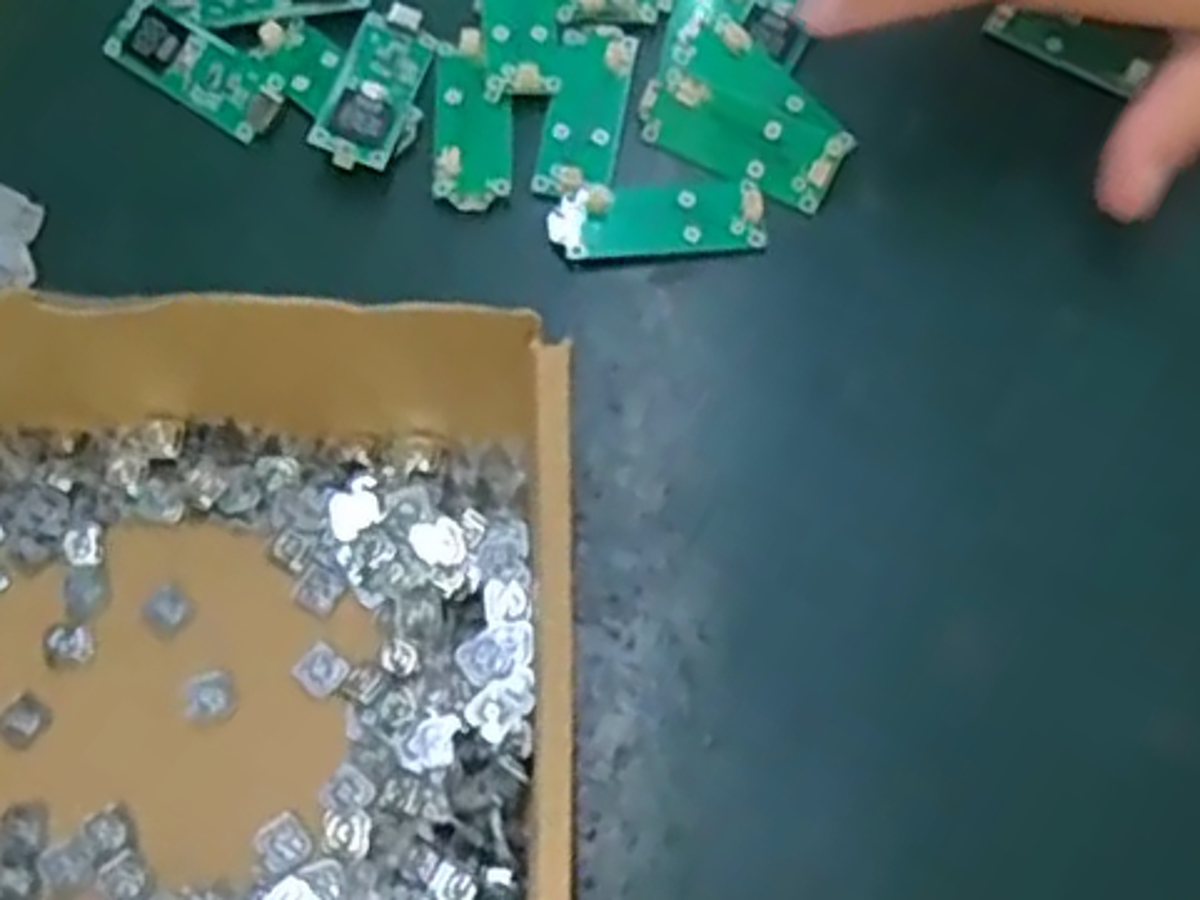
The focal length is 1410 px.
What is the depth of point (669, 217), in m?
0.342
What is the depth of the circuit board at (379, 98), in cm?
35.2
